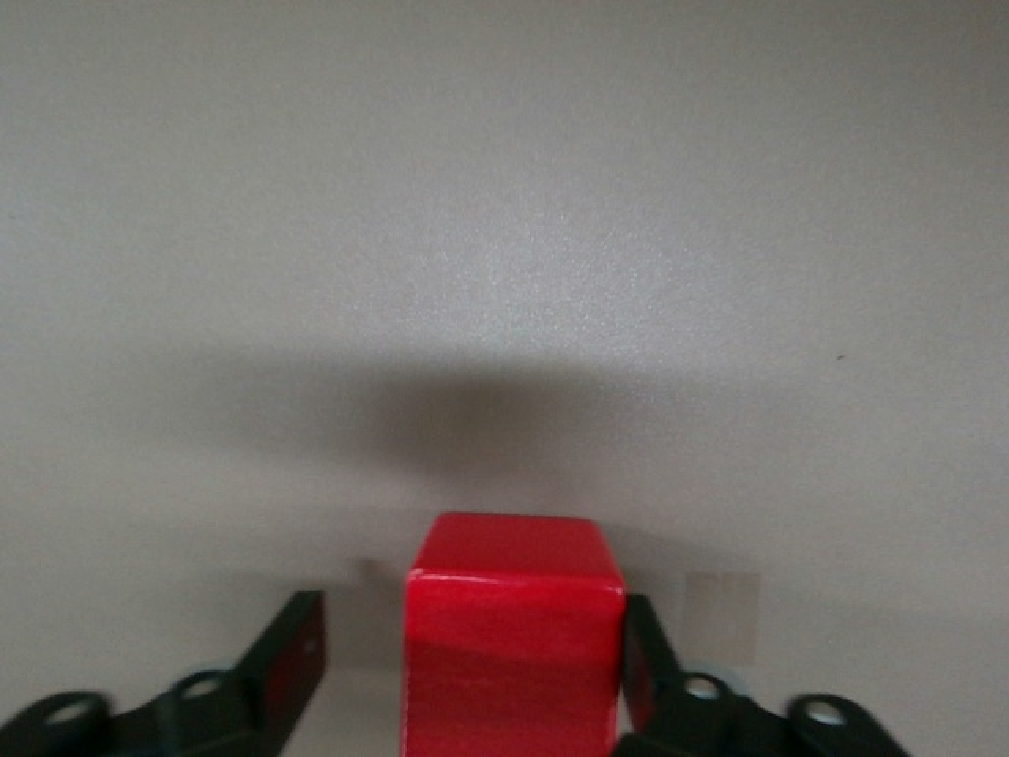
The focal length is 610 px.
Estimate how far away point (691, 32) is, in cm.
17.1
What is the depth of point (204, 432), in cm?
18.0
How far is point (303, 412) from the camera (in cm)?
17.9
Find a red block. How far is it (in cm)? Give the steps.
Location: (513, 595)
Opposite edges: (406, 634), (620, 640)
Span in pixels = √((620 - 406)² + (640 - 634)²) = 214 px
Physical span ≈ 4.9 cm
Distance from the camera = focal length × physical span / span in pixels = 610 × 4.9 / 214 = 14.0 cm
